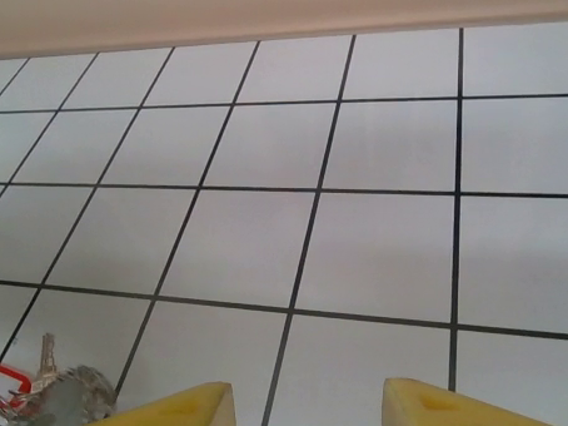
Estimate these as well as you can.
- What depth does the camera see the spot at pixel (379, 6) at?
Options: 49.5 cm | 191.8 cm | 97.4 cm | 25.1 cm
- 49.5 cm
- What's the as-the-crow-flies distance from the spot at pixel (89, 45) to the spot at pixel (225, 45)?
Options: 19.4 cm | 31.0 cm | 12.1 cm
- 19.4 cm
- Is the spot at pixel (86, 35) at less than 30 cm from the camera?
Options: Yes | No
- No
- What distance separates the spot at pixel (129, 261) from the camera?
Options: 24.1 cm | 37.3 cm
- 37.3 cm
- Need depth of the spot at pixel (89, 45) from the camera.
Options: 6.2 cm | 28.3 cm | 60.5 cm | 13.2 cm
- 60.5 cm
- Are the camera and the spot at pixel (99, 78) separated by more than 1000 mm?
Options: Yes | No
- No
